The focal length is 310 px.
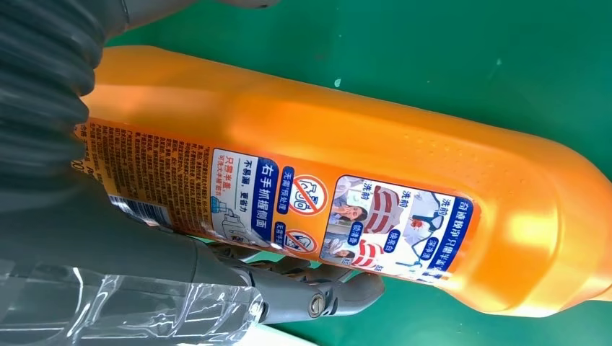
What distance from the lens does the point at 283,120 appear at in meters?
0.128

